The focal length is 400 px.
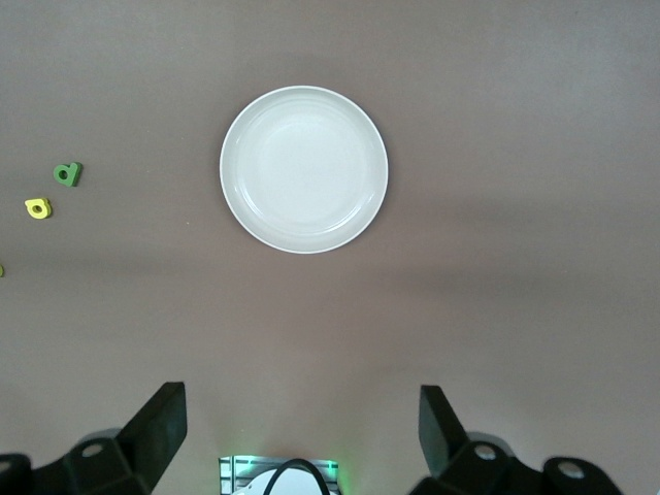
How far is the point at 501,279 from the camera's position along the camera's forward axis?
0.541 meters

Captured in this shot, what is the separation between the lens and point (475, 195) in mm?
501

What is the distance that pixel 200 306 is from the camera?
55.5cm

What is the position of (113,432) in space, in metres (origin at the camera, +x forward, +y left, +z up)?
(0.631, 0.349, -0.293)

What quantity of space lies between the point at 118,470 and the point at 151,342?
1.723 feet

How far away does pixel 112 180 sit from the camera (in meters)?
0.493

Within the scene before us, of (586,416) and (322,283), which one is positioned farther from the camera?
(586,416)

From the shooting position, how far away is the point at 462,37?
440 mm

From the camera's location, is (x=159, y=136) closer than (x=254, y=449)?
Yes

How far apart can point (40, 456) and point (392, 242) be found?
0.666 m

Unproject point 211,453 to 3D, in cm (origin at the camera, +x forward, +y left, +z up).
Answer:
(64.9, 19.8, -33.5)

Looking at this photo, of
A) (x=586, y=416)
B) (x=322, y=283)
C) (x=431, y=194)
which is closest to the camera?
(x=431, y=194)

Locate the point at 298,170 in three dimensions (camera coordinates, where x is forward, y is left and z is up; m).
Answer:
(0.486, 0.041, 0.095)

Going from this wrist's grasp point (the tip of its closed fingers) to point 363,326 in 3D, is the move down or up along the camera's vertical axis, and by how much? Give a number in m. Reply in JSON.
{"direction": "down", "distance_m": 0.050}

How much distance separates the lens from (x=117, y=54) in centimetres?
44.3

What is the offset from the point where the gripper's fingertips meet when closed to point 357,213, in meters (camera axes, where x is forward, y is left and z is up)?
(0.334, -0.042, 0.103)

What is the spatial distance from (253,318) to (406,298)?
0.709ft

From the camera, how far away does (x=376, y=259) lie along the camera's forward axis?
0.531 metres

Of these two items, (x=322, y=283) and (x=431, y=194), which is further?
(x=322, y=283)

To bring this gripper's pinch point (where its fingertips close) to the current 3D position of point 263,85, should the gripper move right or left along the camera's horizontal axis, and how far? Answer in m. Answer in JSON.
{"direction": "left", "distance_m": 0.068}

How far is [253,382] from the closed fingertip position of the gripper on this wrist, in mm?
471

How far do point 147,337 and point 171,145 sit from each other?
278 mm

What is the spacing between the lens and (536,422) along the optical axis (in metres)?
0.627

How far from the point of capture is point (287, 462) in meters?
0.660

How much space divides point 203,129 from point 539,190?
1.380 feet

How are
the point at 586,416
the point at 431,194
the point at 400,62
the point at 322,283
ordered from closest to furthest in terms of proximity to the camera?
the point at 400,62, the point at 431,194, the point at 322,283, the point at 586,416

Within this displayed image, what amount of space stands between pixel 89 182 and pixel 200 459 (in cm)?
46.9
